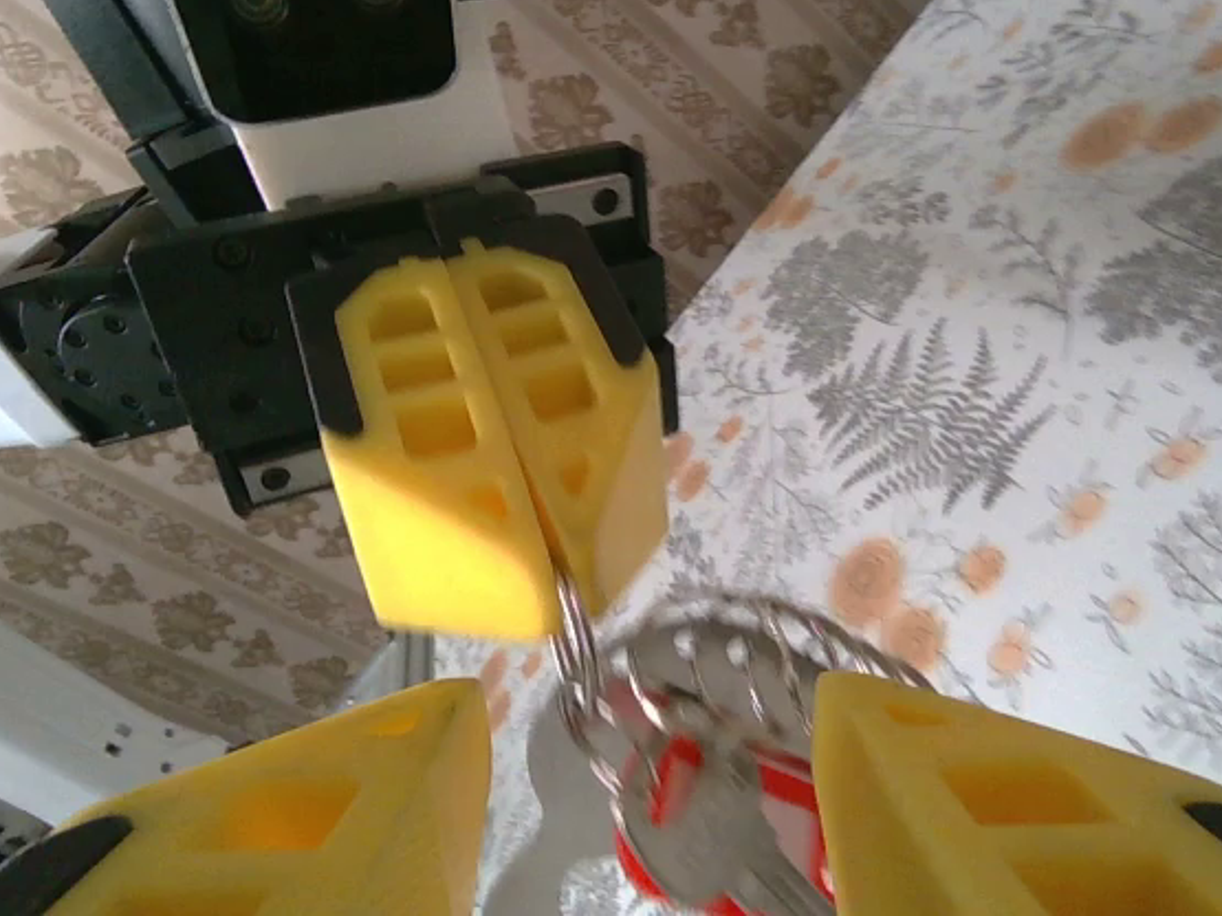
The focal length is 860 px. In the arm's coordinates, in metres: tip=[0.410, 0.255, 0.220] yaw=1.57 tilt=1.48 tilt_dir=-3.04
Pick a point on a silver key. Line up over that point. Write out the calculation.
Silver key: at (710, 873)
Spot straight below the gripper: below the image
Offset right in the image ≈ -0.021 m
Offset up in the image ≈ 0.002 m
Image right, in the arm's axes = (cos(yaw), sin(yaw)) = (cos(1.57), sin(1.57)) = (0.001, 1.000)
Image up, in the arm's axes = (-sin(yaw), cos(yaw)) = (-1.000, 0.001)
Move = offset right × image right + offset up × image up = -0.021 × (0.001, 1.000) + 0.002 × (-1.000, 0.001) = (-0.002, -0.021) m
New position = tip + move = (0.410, 0.255) + (-0.002, -0.021) = (0.408, 0.234) m
Distance to move = √((-0.002)² + (-0.021)²) = 0.021 m
Lined up before moving (within 0.02 m)? 0.021 ≥ 0.02, so no
